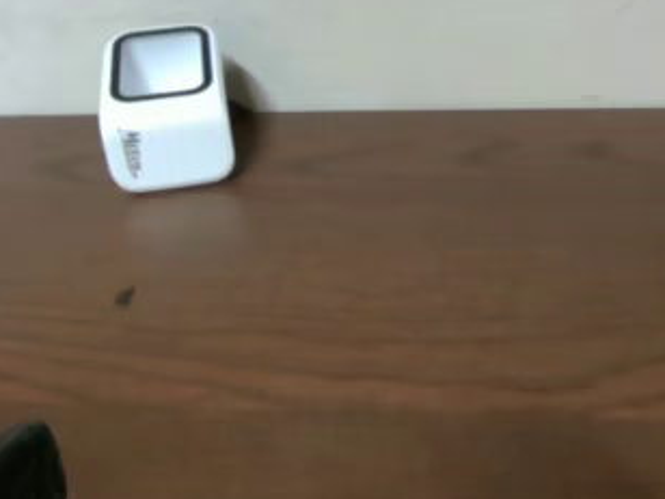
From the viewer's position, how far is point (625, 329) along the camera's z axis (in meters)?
0.347

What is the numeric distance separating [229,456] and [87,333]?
0.128m

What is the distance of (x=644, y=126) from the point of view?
541 mm

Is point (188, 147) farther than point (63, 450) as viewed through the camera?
Yes

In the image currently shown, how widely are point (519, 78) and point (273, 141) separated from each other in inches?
8.31

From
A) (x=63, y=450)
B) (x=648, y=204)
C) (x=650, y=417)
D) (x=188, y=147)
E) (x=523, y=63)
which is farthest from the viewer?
(x=523, y=63)

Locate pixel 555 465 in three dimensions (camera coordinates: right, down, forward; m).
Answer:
(0.093, 0.090, 0.286)

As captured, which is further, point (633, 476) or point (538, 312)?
point (538, 312)

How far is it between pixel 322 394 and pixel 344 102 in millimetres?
339

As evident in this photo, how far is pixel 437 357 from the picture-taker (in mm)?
347

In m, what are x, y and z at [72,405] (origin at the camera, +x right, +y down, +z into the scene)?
(-0.122, 0.073, 0.349)

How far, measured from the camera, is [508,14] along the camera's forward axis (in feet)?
1.776

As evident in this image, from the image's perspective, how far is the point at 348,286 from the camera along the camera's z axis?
1.326ft

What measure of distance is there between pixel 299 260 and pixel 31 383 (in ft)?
0.513

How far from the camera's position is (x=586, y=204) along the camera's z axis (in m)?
0.450

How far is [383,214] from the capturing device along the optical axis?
464mm

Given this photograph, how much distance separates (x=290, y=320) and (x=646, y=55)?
37.2cm

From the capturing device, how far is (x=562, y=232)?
0.426 metres

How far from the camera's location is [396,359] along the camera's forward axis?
0.350 meters

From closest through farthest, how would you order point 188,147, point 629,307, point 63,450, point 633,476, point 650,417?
1. point 633,476
2. point 650,417
3. point 63,450
4. point 629,307
5. point 188,147

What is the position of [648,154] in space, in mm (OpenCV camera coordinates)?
(236, -71, 499)

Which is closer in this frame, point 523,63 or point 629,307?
point 629,307

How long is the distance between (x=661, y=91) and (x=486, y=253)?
263 millimetres
